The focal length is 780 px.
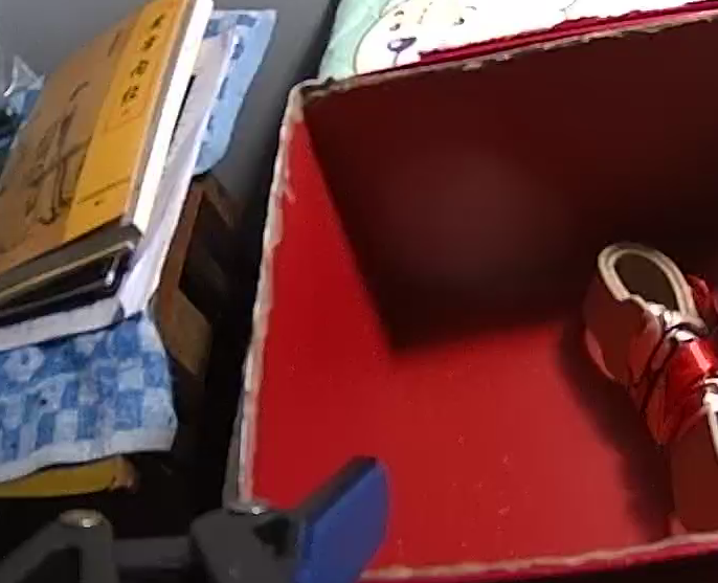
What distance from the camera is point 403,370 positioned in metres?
0.359

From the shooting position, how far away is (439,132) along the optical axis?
0.301 meters

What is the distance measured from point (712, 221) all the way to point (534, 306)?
92 mm

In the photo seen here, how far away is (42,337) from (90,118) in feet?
0.522

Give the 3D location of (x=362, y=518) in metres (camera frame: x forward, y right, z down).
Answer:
(0.127, 0.000, 0.038)

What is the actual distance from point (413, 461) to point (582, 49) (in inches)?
7.21

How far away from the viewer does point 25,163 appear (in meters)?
0.567

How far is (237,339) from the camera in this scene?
74.5cm

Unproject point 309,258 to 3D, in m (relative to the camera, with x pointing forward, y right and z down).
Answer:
(0.283, -0.018, -0.012)

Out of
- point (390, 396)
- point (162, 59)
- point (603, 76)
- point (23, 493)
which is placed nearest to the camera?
point (603, 76)

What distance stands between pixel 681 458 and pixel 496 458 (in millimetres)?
82

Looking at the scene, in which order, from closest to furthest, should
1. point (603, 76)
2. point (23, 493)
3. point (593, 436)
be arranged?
point (603, 76) < point (593, 436) < point (23, 493)

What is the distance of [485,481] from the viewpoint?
0.314 metres

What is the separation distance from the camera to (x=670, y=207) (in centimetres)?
32.4

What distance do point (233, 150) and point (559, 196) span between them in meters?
0.563

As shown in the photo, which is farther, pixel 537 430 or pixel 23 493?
pixel 23 493

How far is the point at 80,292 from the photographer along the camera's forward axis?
1.593ft

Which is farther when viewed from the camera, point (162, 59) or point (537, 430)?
point (162, 59)

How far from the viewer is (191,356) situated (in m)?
0.649

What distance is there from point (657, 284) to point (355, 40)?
0.316m

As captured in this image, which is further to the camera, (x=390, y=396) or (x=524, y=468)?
(x=390, y=396)

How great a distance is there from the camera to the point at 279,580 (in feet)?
0.291

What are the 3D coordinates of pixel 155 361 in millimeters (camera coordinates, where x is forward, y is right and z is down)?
(444, -120, 40)
